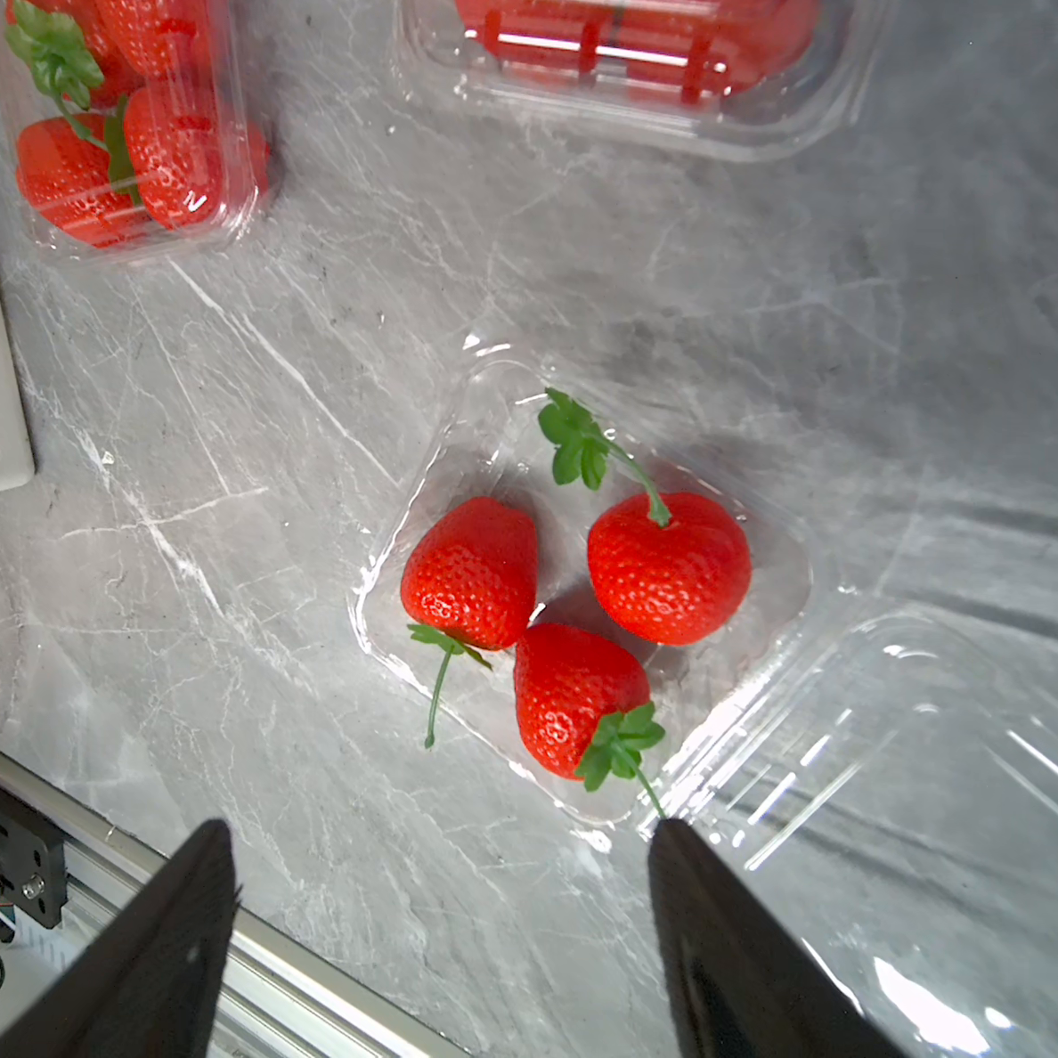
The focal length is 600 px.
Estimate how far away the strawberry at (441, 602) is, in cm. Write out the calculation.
Physical size: about 3.5 cm
Opposite edges: (404, 572), (499, 649)
Size in pixels = sqrt((499 - 404)^2 + (649 - 572)^2) = 122 px
Depth = focal length * physical size / size in pixels = 600 * 3.5 / 122 = 17.2 cm
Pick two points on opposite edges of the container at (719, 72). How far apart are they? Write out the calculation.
Physical size: about 12.0 cm
Opposite edges: (402, 75), (869, 75)
Size in pixels = 869 - 402 = 467 px
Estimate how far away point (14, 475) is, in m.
0.283
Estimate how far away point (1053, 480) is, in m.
0.136
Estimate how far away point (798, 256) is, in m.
0.148
